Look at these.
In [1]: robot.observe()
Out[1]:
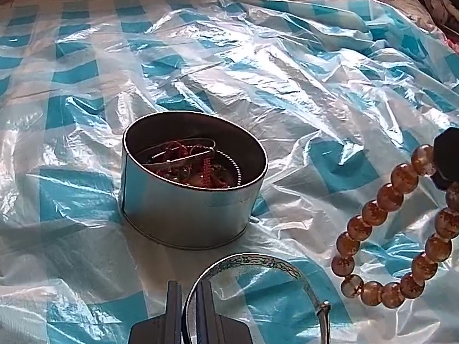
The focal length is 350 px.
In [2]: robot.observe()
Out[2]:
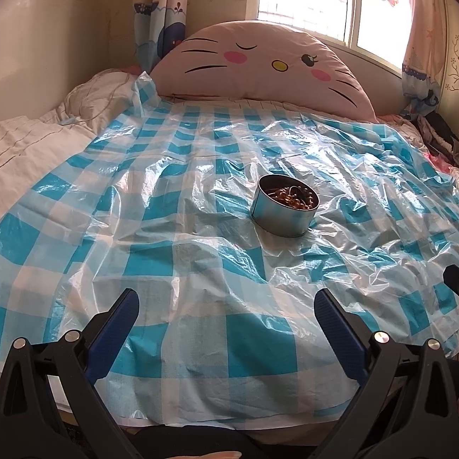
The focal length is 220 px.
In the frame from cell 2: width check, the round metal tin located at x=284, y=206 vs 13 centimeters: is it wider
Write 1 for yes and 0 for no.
0

